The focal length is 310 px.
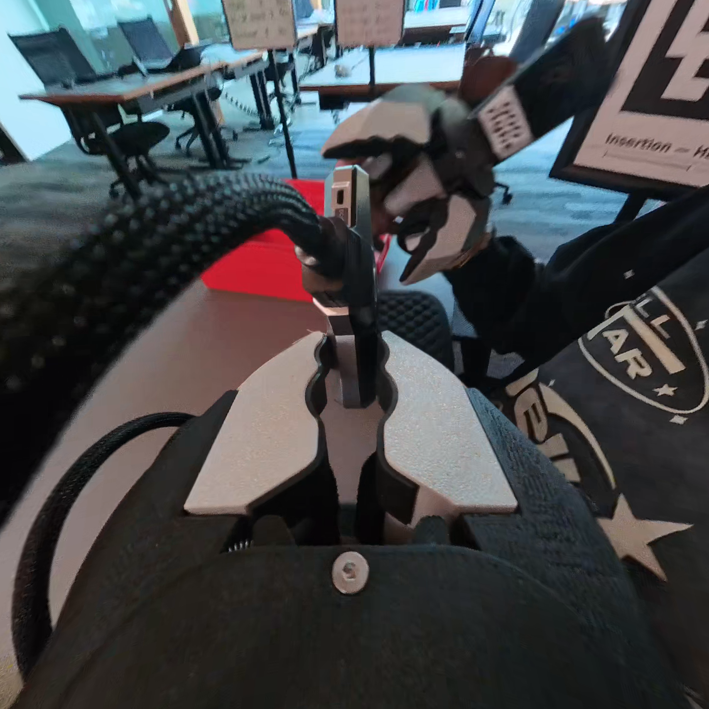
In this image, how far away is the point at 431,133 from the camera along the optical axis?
0.222 m

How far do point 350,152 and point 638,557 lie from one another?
11.32 inches

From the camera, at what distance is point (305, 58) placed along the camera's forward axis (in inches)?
180.26

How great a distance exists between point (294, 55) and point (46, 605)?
5.779 metres

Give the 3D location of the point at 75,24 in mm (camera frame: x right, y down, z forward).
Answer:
(-3266, -3852, 3676)

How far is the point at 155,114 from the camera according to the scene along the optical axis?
4.423 metres

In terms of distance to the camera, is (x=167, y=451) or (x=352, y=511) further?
(x=352, y=511)

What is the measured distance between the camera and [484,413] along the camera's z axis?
0.085 meters

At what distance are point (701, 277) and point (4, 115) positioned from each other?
18.439 ft

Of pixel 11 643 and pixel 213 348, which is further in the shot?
pixel 213 348

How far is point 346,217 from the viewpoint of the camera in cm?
11.5

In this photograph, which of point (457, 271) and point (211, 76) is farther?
point (211, 76)

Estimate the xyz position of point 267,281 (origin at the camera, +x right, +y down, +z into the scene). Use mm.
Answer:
(-133, -109, 471)

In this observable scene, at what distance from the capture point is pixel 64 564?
0.867 feet

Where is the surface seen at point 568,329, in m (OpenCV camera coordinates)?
(0.239, -0.027, 0.350)

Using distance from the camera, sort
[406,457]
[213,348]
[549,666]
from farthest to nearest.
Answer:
[213,348]
[406,457]
[549,666]

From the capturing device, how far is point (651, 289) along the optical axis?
0.256 metres

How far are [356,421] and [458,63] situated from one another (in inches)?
82.36

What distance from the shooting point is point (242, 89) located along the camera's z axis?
4.149 m

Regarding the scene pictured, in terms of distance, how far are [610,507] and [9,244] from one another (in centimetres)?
350.4

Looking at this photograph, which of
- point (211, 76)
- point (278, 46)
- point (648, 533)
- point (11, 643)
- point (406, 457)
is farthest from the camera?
point (211, 76)

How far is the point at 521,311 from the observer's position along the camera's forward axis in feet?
1.316

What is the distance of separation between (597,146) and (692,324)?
388mm
